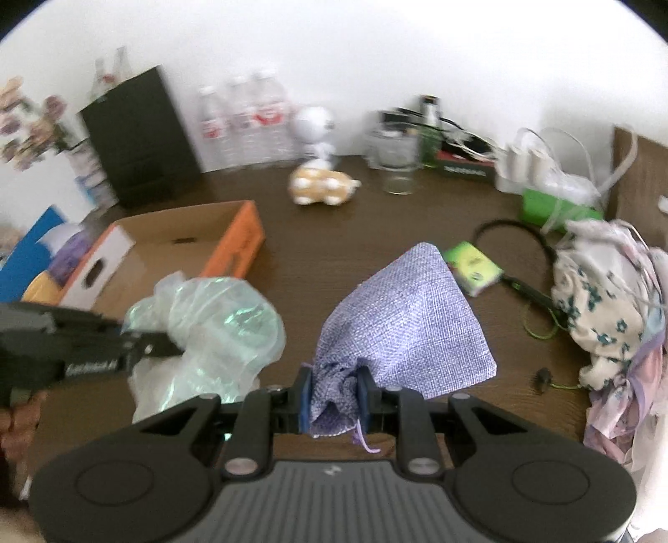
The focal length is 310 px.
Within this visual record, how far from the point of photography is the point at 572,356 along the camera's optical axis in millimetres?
272

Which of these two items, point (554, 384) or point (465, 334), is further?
point (554, 384)

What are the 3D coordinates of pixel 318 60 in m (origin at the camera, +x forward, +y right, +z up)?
(0.474, -0.031, 0.472)

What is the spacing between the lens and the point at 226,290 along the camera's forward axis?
20.7 cm

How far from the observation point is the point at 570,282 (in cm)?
28.3

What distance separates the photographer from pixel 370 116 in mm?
557

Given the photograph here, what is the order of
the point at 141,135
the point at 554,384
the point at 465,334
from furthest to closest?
the point at 141,135, the point at 554,384, the point at 465,334

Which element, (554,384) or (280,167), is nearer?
(554,384)

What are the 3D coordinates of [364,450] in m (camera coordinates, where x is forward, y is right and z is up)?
(0.262, 0.028, -0.136)

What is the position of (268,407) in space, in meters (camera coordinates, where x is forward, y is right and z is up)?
(0.083, -0.019, -0.029)

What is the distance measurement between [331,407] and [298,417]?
0.047 meters

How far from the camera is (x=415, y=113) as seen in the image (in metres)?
0.511

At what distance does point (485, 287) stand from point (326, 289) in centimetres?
20.1

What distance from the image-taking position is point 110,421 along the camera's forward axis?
12.20 inches

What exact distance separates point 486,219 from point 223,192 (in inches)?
20.73

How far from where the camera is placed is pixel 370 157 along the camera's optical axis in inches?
22.09

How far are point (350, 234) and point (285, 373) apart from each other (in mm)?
231

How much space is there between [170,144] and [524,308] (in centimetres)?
77.2

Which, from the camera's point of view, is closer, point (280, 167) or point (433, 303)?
point (433, 303)

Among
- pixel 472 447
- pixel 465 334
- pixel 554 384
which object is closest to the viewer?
pixel 472 447

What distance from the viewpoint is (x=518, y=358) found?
0.288 meters

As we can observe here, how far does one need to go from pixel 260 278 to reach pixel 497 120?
551 millimetres

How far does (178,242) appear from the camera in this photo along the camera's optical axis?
1.695ft
